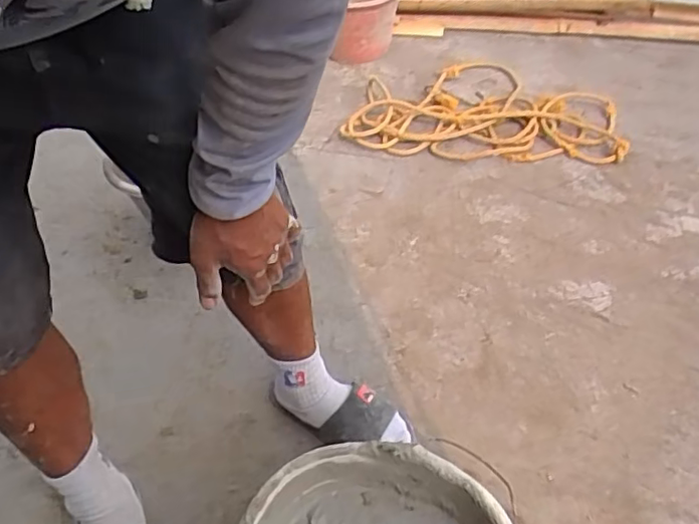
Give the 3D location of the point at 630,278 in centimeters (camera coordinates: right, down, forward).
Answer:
(52.1, 3.1, 113.1)

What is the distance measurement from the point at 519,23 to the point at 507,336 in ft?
4.03

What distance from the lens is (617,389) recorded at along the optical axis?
96.2cm

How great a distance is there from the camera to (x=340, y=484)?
2.414 ft

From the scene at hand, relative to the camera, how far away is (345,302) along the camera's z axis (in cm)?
112.9

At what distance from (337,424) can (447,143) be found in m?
0.83

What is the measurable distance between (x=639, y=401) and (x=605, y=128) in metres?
0.78

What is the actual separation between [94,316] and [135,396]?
0.644 ft

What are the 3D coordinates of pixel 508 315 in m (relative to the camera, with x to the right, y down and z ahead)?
(0.283, 0.096, 1.085)

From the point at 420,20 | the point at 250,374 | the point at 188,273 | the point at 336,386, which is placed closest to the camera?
the point at 336,386

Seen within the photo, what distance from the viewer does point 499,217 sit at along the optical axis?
125.9 centimetres

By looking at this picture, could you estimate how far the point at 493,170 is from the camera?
1393mm

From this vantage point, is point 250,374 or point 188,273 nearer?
point 250,374

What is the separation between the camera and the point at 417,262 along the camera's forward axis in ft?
3.95

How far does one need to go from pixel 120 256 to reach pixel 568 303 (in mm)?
888

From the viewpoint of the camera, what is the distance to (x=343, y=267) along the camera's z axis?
47.08 inches

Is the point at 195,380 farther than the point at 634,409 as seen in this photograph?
Yes

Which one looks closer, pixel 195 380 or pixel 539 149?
pixel 195 380

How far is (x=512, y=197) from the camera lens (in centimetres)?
129.9

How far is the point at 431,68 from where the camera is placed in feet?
5.76

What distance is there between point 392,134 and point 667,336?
0.76m

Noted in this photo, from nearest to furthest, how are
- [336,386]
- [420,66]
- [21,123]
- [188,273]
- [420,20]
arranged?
1. [21,123]
2. [336,386]
3. [188,273]
4. [420,66]
5. [420,20]

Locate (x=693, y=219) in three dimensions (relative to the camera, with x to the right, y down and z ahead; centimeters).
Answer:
(71.4, -8.9, 126.6)
